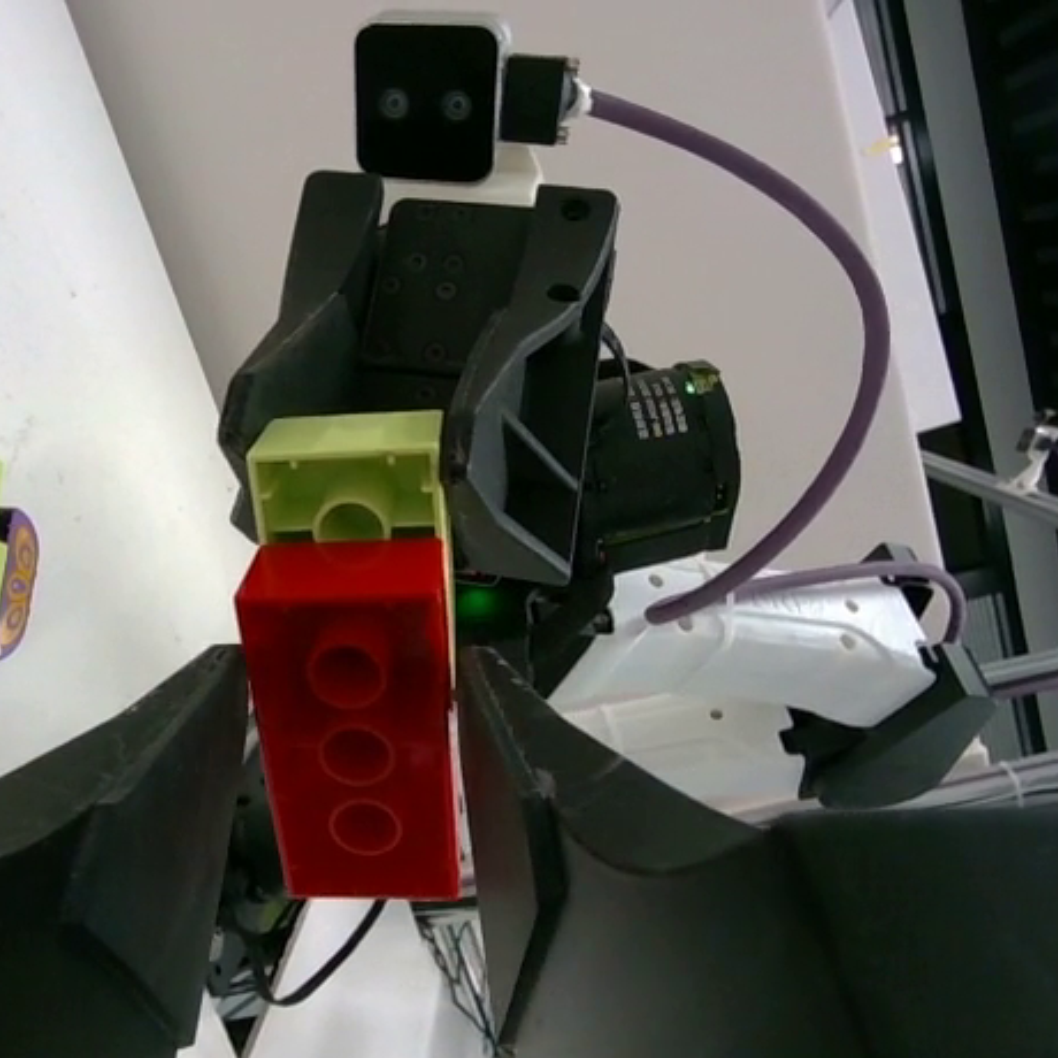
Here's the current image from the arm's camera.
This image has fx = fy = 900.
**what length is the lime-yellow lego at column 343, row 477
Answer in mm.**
around 30 millimetres

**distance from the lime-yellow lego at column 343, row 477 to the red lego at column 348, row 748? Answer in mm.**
around 44 millimetres

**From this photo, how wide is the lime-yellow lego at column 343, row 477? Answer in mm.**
around 22 millimetres

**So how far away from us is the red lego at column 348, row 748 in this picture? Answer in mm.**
around 145 millimetres

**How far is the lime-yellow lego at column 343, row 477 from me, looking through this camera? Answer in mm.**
around 149 millimetres

